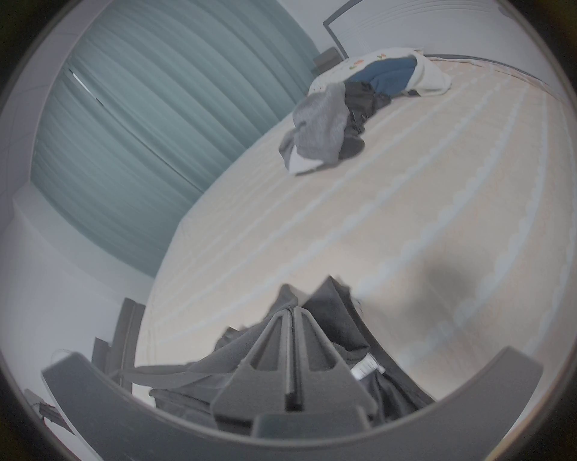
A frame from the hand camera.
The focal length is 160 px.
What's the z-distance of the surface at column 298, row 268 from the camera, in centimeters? Around 20.6 cm.
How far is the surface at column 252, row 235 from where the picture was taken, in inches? I'd estimate 12.8 in.
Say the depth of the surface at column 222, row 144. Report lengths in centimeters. The camera is 120.3 cm from the surface at column 222, row 144.
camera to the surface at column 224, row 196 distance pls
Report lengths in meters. The surface at column 224, row 196 sits about 0.677 m away.
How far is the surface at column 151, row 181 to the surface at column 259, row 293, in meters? About 1.742 m apart.
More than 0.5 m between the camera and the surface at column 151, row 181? Yes
